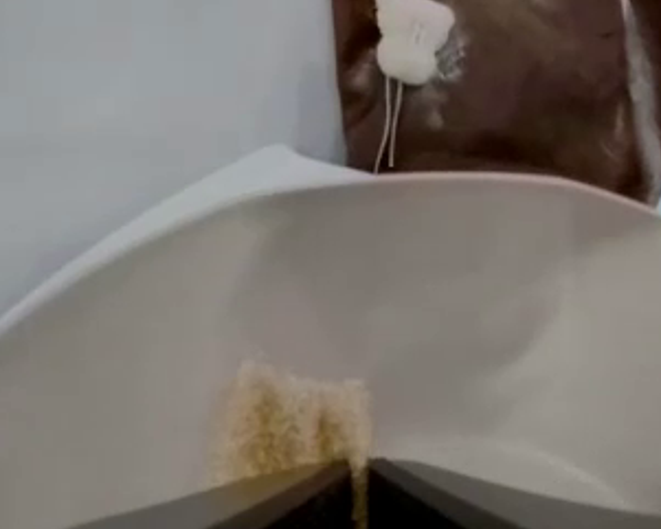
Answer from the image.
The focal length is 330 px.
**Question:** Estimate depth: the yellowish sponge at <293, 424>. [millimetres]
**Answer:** 110 millimetres

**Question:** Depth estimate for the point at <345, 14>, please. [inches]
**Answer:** 11 inches

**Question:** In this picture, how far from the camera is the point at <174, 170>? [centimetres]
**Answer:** 22 centimetres

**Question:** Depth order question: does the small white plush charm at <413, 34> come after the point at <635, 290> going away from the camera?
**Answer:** yes

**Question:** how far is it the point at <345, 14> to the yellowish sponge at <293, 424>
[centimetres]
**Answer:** 34 centimetres

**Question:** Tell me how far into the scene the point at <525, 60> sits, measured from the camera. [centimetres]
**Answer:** 23 centimetres

